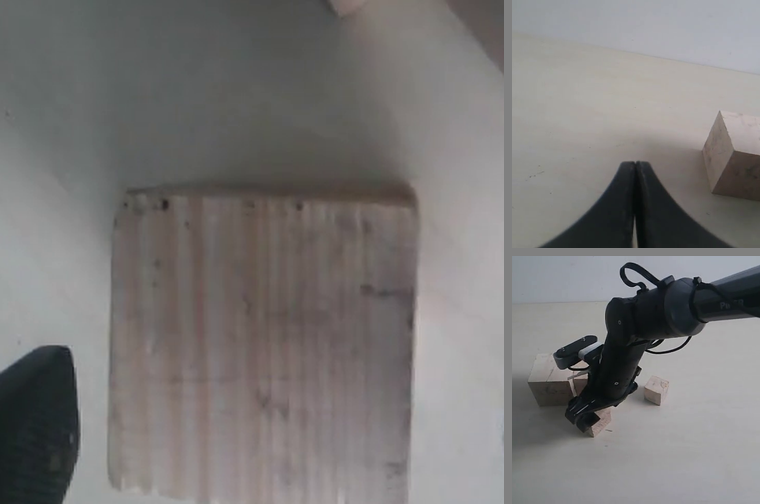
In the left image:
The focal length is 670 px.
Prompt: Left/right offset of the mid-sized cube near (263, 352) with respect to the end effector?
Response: Left: 0.4 cm.

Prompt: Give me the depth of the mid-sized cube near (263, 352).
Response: 10.6 cm.

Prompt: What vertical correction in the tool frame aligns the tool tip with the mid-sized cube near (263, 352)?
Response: Up: 1.4 cm.

